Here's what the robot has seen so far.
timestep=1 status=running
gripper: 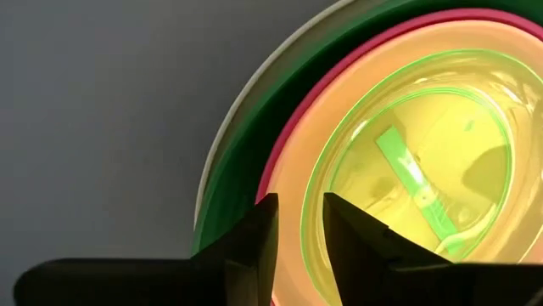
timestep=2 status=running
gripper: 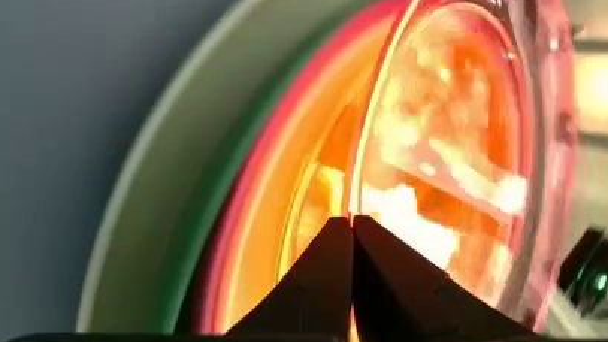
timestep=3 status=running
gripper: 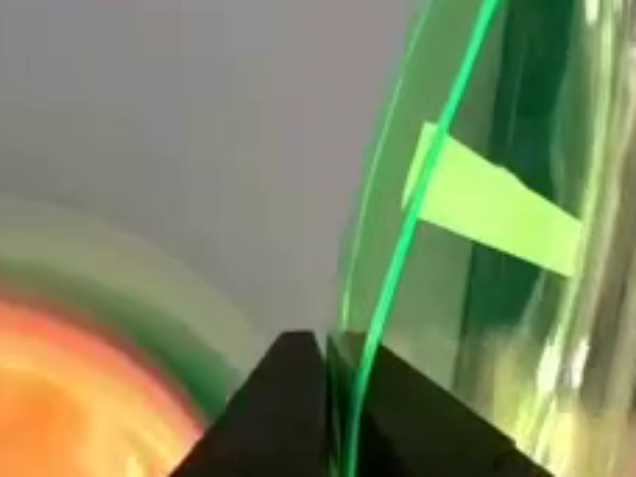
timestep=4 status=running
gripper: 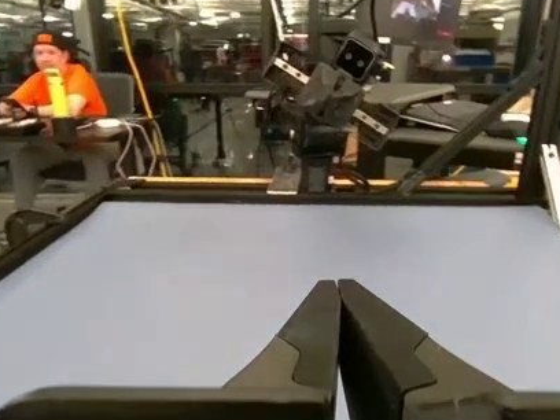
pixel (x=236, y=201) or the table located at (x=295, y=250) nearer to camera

table located at (x=295, y=250)

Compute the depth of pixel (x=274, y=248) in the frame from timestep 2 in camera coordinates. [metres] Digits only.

0.133

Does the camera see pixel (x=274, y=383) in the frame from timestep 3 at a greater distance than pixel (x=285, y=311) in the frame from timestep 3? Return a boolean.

false

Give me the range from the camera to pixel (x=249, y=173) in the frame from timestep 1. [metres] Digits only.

0.123

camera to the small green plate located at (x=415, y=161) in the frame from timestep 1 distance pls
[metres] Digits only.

0.151

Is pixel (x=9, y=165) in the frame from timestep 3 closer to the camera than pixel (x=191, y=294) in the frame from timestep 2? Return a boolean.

false

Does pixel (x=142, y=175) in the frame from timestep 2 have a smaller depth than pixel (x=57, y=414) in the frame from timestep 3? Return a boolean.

true

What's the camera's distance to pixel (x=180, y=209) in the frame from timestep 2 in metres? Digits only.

0.129

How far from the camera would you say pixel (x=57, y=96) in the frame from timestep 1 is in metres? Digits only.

0.123

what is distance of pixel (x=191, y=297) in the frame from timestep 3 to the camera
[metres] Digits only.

0.291

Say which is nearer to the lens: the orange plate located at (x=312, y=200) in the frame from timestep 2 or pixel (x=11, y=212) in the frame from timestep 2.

pixel (x=11, y=212) in the frame from timestep 2

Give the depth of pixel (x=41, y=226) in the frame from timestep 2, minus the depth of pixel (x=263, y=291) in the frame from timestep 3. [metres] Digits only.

-0.189

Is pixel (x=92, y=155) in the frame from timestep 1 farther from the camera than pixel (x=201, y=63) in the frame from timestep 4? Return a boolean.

false

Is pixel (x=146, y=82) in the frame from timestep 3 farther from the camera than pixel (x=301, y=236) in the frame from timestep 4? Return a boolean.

false

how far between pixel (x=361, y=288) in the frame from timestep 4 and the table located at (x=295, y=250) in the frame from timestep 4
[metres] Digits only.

0.496

